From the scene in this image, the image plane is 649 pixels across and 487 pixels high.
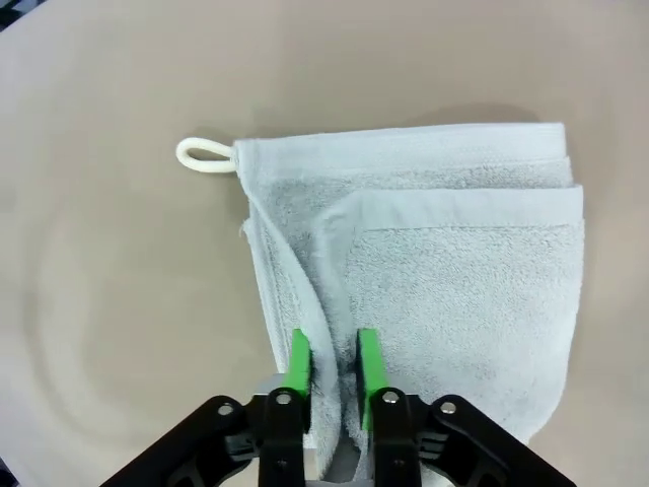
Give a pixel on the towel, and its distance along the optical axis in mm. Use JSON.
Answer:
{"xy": [456, 284], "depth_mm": 162}

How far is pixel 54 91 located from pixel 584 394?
0.43m

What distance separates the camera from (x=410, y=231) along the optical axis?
0.16m

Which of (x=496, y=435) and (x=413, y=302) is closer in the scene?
(x=496, y=435)

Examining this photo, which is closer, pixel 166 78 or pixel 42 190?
pixel 166 78

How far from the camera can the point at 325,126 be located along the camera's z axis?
0.18 meters

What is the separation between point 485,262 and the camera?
157mm

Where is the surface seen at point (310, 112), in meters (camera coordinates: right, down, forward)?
(-0.008, -0.069, 0.174)

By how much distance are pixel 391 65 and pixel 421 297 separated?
11.4 centimetres

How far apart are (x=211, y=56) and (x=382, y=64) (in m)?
0.09

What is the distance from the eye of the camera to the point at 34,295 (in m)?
0.22

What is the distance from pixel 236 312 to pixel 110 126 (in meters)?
0.14

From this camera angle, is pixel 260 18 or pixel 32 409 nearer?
pixel 260 18

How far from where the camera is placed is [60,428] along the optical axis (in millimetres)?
266

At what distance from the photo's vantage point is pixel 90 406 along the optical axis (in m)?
0.25

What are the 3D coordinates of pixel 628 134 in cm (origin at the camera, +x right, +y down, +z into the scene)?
(18.5, -7.2, 16.2)

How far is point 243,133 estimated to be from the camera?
0.587ft

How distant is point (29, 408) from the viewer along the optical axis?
0.26 meters
